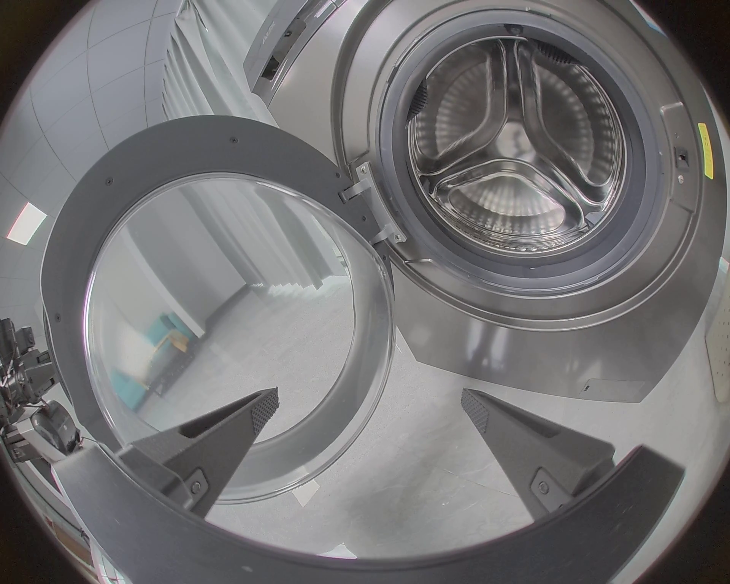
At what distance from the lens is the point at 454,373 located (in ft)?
1.610

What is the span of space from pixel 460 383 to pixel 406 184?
48.1 centimetres

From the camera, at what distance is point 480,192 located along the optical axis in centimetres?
41.7

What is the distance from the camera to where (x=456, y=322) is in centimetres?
34.6

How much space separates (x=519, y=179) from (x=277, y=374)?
1163mm

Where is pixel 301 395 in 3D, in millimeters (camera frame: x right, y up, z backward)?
(-251, -410, -706)

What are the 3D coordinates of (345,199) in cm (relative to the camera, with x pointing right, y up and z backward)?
(-2.7, 12.5, -25.4)

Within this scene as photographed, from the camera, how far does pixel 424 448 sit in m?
0.374

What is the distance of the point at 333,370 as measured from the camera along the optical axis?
0.747 m

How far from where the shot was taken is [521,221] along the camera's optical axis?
14.24 inches

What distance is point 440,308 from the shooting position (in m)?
0.347

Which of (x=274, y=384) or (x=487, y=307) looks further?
(x=274, y=384)

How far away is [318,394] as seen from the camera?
0.683 meters

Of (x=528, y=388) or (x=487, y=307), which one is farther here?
(x=528, y=388)

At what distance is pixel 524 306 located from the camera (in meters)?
0.234

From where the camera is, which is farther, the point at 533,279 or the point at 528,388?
the point at 528,388

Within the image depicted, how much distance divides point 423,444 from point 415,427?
4.9cm

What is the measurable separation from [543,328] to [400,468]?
0.416m

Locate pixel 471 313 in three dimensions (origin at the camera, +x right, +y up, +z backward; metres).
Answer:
(0.176, -0.036, -0.304)

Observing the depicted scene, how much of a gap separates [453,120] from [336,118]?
0.316 m

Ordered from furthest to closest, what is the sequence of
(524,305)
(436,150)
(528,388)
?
(436,150) → (528,388) → (524,305)

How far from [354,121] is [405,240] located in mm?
187

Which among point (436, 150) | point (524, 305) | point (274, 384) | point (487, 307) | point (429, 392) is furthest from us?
point (274, 384)
